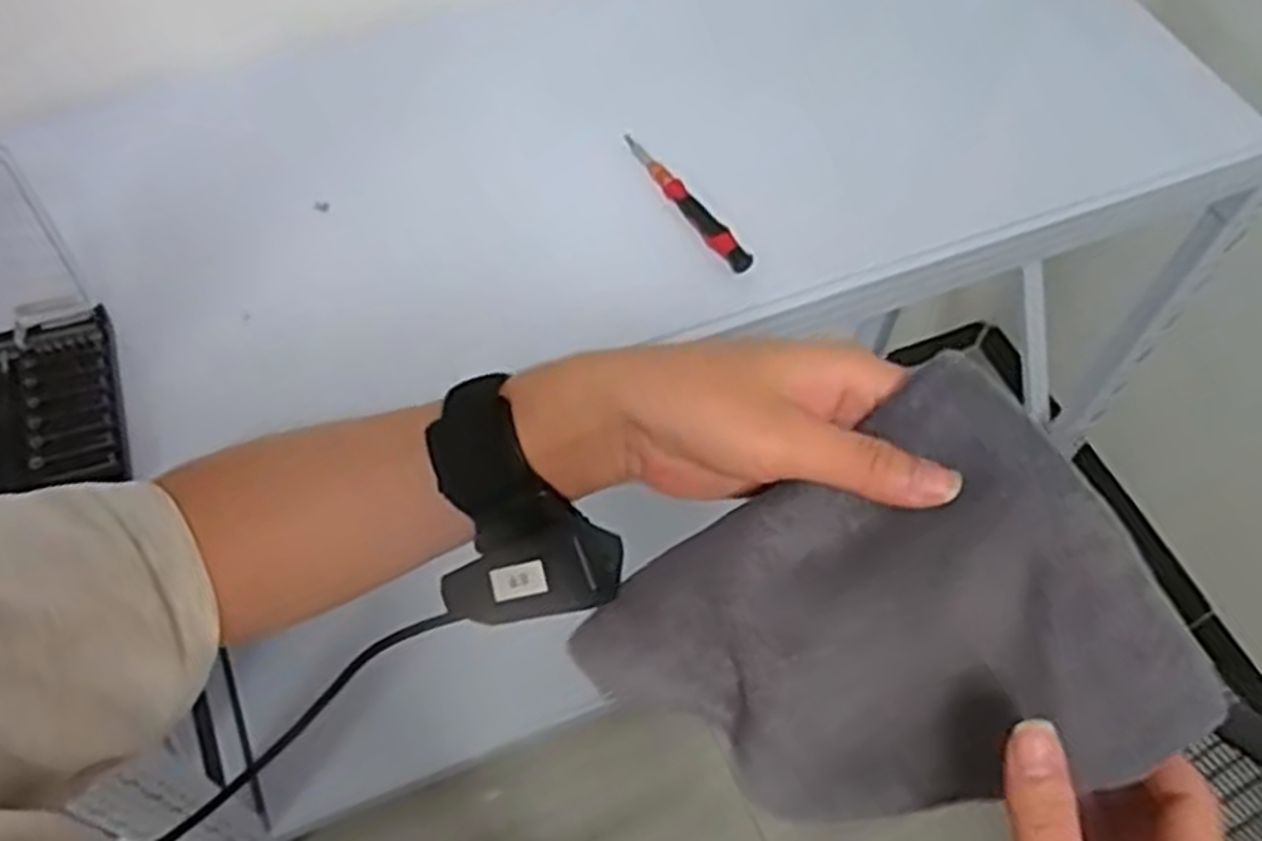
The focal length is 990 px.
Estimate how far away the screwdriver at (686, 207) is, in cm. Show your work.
Edge pixels: (625, 141), (751, 268)
Actual size across the view ≈ 13.9 cm
Size in pixels = √((751 − 625)² + (268 − 141)²) = 179 px
Depth = focal length × actual size / size in pixels = 990 × 13.9 / 179 = 76.9 cm
